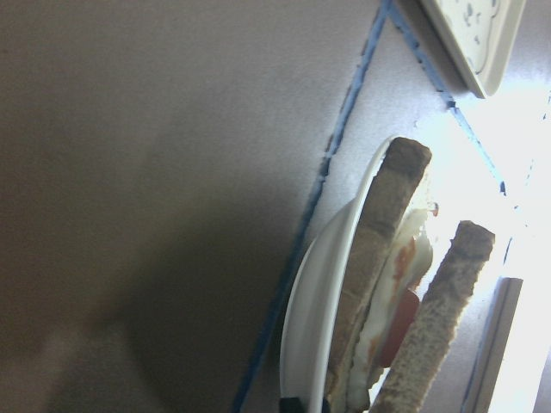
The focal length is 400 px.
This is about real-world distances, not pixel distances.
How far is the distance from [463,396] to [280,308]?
38.3 centimetres

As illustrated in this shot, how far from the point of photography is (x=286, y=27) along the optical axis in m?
0.193

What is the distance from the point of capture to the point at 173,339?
17.6 cm

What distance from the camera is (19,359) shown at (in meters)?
0.134

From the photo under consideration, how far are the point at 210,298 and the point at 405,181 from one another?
0.101 metres

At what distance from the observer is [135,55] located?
0.477 feet

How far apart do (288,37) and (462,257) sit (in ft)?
0.423

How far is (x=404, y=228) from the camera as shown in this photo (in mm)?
158

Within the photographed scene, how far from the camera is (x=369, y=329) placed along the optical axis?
0.157 meters

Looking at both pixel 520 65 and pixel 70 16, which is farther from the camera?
pixel 520 65

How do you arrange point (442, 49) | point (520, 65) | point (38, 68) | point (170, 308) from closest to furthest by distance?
point (38, 68) → point (170, 308) → point (442, 49) → point (520, 65)

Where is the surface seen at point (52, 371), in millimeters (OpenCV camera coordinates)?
(-79, 58, 142)

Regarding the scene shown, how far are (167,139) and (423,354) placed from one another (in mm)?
128

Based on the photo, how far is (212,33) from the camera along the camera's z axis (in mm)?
166

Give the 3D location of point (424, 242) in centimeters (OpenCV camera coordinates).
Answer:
(6.0, 1.4, 16.2)

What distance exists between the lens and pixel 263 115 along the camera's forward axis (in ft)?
0.630

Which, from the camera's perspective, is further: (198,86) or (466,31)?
(466,31)

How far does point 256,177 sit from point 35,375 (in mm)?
118

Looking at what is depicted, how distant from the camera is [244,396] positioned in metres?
0.213

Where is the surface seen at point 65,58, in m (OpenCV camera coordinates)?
(-0.068, -0.049, 0.130)

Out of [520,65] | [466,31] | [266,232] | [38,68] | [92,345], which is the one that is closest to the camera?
[38,68]

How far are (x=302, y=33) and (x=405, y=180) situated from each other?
98mm

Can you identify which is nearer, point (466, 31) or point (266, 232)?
point (266, 232)
